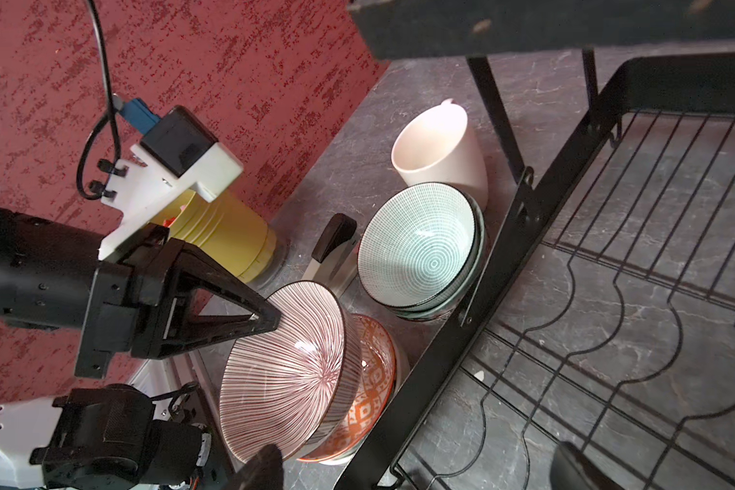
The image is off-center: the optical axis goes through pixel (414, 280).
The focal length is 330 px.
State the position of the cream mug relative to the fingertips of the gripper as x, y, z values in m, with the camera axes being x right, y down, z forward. [0.039, -0.151, 0.198]
